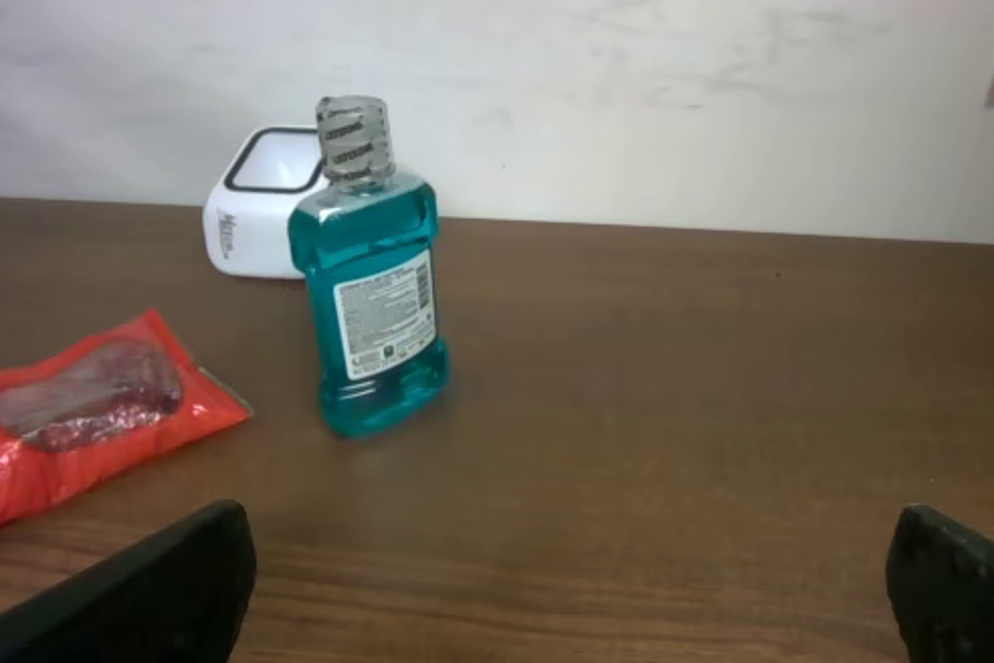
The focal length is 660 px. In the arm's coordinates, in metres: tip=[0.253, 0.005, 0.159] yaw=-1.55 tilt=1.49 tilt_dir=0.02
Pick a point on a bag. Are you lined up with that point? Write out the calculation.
Bag: at (45, 427)
Where the gripper would land, going straight down: below the image
Offset right in the image ~ -0.241 m
Offset up in the image ~ 0.165 m
Image right, in the arm's axes = (cos(yaw), sin(yaw)) = (cos(-1.55), sin(-1.55)) = (0.021, -1.000)
Image up, in the arm's axes = (-sin(yaw), cos(yaw)) = (1.000, 0.021)
Move = offset right * image right + offset up * image up = -0.241 * (0.021, -1.000) + 0.165 * (1.000, 0.021) = (0.160, 0.244) m
Goal = tip + move = (0.253, 0.005) + (0.160, 0.244) = (0.413, 0.249) m
Distance to move = sqrt(0.160**2 + 0.244**2) = 0.292 m
Lined up (within 0.02 m)? 0.292 >= 0.02, so no
